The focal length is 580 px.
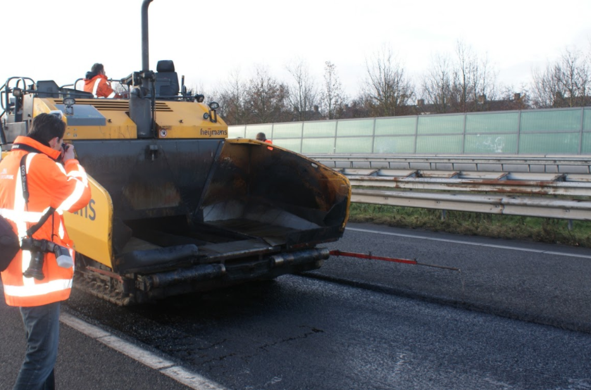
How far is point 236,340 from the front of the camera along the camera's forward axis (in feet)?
15.6

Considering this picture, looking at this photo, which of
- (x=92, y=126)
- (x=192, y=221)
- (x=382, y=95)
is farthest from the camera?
(x=382, y=95)

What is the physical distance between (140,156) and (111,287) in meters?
1.66

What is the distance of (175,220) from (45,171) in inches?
153

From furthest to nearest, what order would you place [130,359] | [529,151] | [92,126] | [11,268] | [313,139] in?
[313,139] > [529,151] > [92,126] > [130,359] > [11,268]

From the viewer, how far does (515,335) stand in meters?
4.91

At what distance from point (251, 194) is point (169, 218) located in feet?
3.78

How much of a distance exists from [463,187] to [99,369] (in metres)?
8.04

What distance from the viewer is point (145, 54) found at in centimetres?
663

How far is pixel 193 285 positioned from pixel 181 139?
6.47 ft

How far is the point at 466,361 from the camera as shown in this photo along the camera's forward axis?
4.32m

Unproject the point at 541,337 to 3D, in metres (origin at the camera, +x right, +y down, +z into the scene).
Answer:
(2.03, 1.18, 4.85)

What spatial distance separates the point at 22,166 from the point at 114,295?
2255 millimetres

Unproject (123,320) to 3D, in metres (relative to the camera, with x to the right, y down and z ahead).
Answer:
(-1.59, 1.15, 5.27)

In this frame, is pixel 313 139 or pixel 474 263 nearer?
pixel 474 263

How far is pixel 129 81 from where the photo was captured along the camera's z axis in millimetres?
6935

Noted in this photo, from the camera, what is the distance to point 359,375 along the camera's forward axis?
4.04 metres

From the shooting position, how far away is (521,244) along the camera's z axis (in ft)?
28.7

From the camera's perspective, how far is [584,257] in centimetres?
779

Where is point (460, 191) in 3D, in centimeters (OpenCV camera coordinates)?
(307, -6, 1092)

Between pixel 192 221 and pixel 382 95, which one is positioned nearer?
pixel 192 221

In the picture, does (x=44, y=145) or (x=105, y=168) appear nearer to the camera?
(x=44, y=145)

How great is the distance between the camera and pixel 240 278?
546 centimetres
